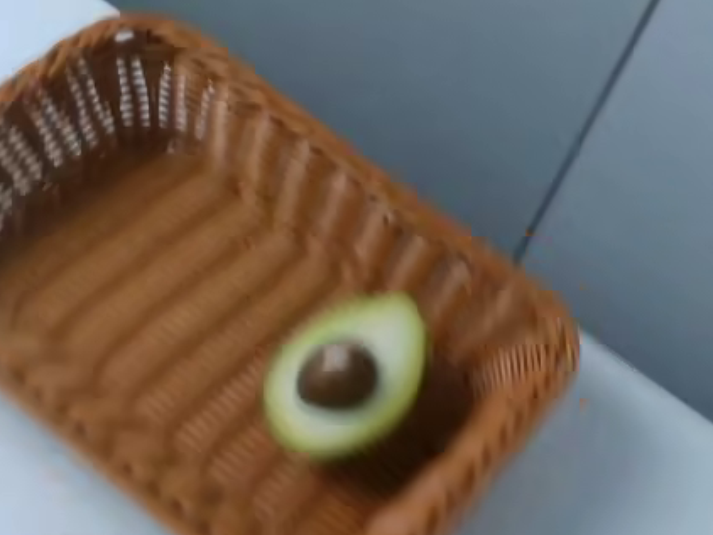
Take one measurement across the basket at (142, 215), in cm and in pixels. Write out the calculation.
Physical size ≈ 19.0 cm
Opposite edges: (90, 460), (342, 143)
Size in the image = √((342 - 90)² + (460 - 143)²) = 405 px
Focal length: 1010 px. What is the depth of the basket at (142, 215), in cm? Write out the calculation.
Depth = focal length × physical size / size in the image = 1010 × 19.0 / 405 = 47.4 cm
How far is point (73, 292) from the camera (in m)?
0.499
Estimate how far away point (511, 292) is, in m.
0.486
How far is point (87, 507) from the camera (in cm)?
46.1
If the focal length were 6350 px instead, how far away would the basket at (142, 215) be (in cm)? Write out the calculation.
Depth = focal length × physical size / size in the image = 6350 × 19.0 / 405 = 297.9 cm
